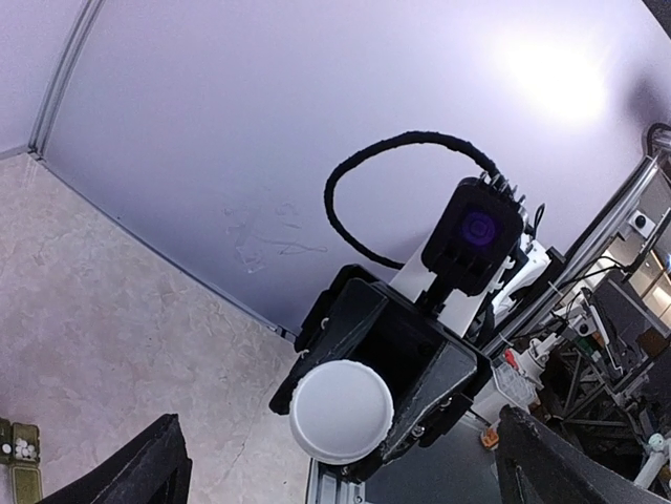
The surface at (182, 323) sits 50.8 cm from the camera.
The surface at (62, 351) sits 33.8 cm from the camera.
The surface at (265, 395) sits 50.0 cm from the camera.
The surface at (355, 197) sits 61.7 cm from the camera.
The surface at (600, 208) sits 59.5 cm from the camera.
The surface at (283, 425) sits 47.4 cm from the camera.
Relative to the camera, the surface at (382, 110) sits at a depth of 55.8 cm.
